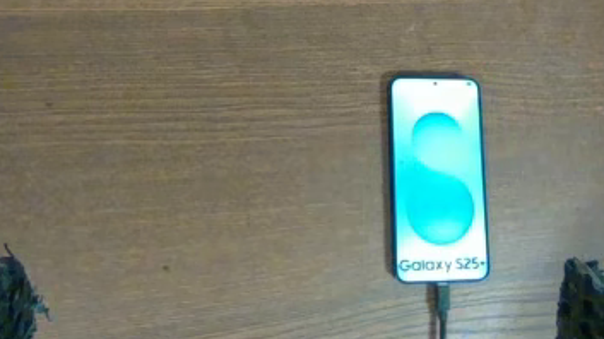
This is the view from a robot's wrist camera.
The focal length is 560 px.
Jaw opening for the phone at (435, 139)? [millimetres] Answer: Around 78 mm.
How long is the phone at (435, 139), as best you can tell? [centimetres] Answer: Around 15.9 cm.
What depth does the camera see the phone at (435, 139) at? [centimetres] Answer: Around 43.9 cm.
